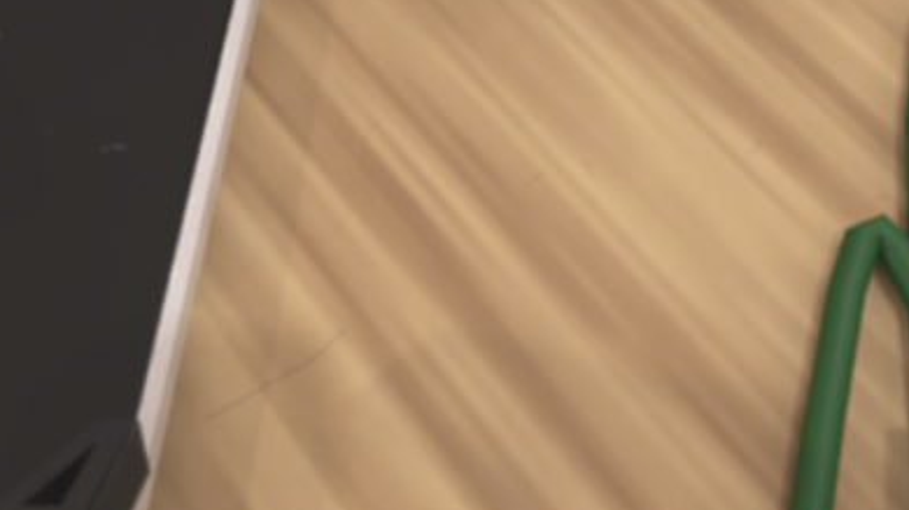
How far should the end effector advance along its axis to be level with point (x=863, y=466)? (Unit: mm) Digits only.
14
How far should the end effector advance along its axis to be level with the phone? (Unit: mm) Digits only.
34
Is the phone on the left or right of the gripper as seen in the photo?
left
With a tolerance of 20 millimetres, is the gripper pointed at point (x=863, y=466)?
no
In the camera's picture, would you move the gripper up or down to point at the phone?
up
